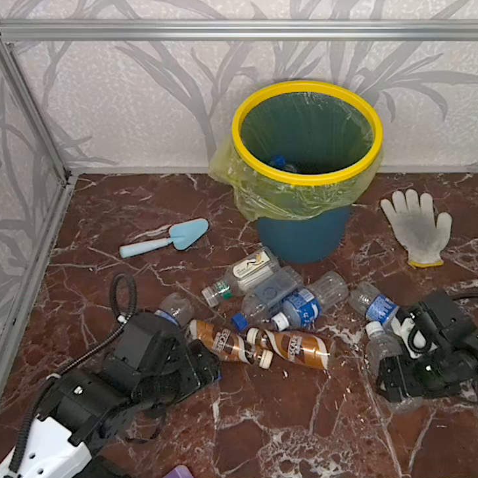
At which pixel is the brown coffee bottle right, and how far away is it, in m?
(310, 349), 0.873 m
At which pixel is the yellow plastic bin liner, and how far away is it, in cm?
(292, 150), 103.1 cm
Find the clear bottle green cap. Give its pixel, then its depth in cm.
(219, 291), 97.4 cm
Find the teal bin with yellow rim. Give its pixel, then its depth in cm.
(301, 132), 101.7 cm
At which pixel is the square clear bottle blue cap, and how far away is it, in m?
(277, 287), 0.967 m
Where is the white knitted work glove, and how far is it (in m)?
(425, 233), 1.105 m
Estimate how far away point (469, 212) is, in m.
1.169
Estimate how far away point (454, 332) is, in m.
0.670
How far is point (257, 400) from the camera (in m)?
0.873
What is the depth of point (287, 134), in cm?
101.1
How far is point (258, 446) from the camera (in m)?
0.825
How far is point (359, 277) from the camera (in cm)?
104.2
